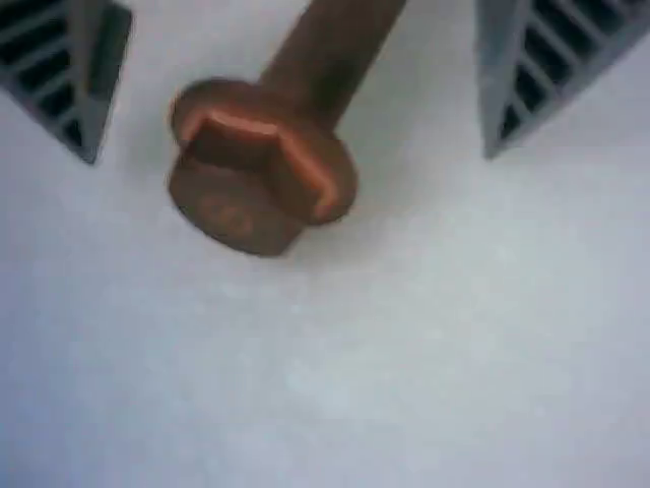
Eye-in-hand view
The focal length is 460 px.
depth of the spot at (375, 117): 13 centimetres
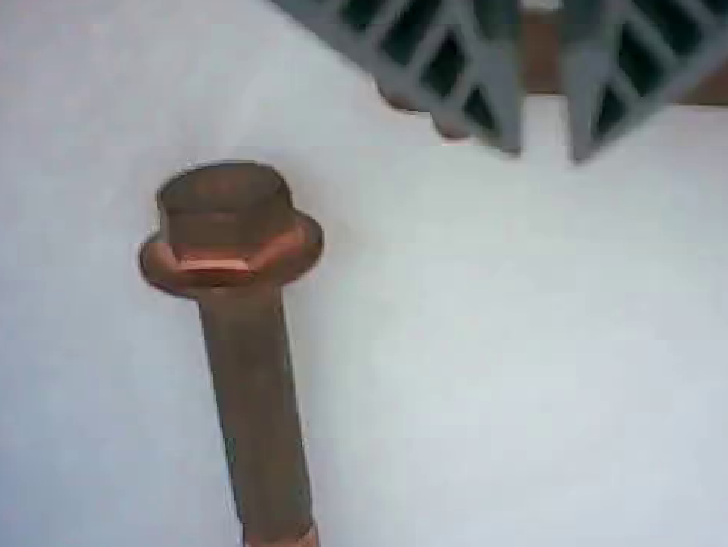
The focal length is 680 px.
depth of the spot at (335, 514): 16 centimetres
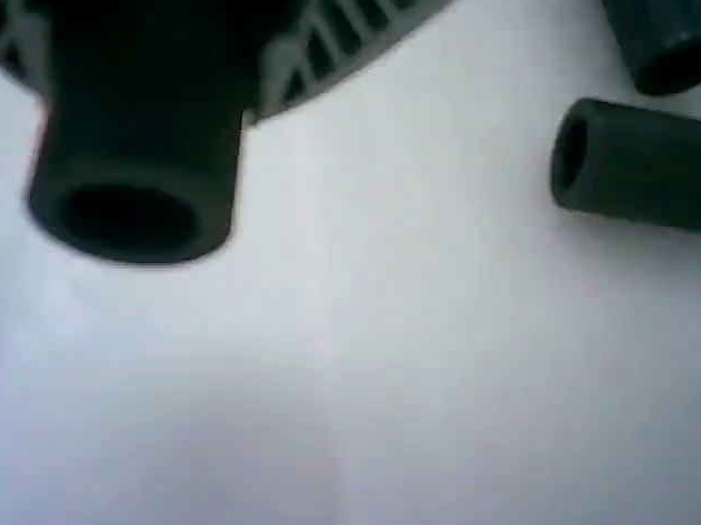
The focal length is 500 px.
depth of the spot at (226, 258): 20 centimetres
